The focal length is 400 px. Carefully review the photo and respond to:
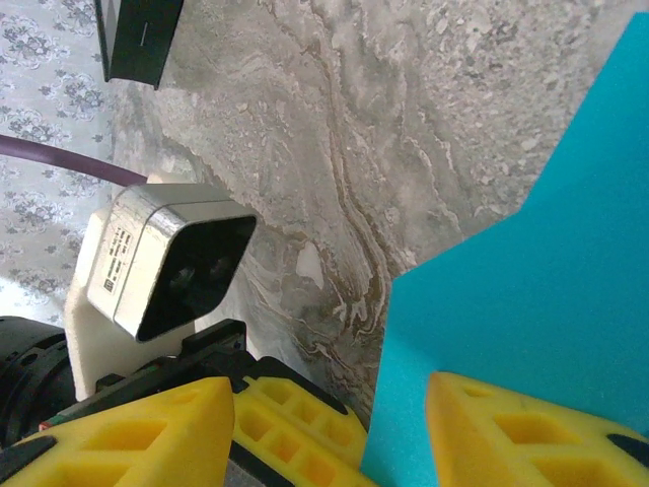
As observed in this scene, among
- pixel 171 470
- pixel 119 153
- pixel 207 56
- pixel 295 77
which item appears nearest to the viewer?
pixel 171 470

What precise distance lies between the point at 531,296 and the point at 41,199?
68.1 cm

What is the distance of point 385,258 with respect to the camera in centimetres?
13.7

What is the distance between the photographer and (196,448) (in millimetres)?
71

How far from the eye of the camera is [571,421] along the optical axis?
67 millimetres

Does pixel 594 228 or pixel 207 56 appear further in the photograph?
pixel 207 56

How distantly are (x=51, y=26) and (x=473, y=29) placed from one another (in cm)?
63.8

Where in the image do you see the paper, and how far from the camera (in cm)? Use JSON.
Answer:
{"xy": [527, 325], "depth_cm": 7.5}

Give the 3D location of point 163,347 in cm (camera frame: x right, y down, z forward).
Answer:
(-6.4, 4.1, 15.5)

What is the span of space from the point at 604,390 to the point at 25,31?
70.2cm

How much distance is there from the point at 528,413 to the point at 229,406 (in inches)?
2.48

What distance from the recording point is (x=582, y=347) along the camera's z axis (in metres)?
0.068

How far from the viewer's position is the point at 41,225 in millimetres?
583

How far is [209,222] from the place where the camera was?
11.3 cm

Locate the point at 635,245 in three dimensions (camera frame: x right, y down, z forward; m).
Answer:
(0.050, 0.000, 0.063)

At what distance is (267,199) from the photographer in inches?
7.98

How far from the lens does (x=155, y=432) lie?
0.071m

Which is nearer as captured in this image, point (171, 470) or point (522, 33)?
point (171, 470)
